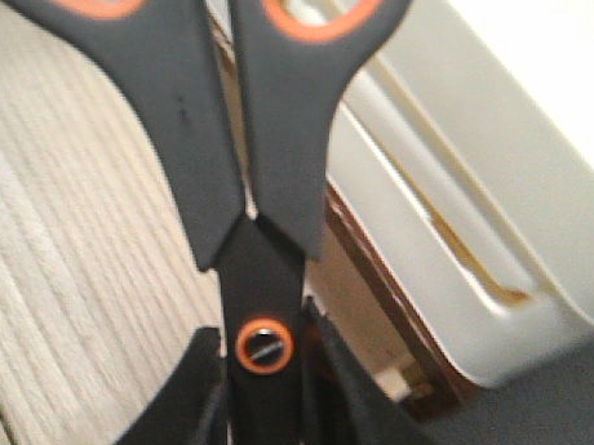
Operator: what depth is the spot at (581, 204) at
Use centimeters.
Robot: 20.1 centimeters
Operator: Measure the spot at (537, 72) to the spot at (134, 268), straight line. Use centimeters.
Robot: 19.8 centimeters
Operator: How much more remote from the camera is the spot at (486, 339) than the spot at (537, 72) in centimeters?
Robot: 3.2 centimeters
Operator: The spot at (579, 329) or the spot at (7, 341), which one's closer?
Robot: the spot at (579, 329)
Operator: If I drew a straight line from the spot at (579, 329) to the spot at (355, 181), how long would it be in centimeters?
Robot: 10.0 centimeters
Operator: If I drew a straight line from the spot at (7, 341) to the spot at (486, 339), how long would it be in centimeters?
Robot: 19.7 centimeters
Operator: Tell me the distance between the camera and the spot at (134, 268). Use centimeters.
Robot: 30.8 centimeters
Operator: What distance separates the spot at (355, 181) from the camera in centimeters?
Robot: 27.1 centimeters
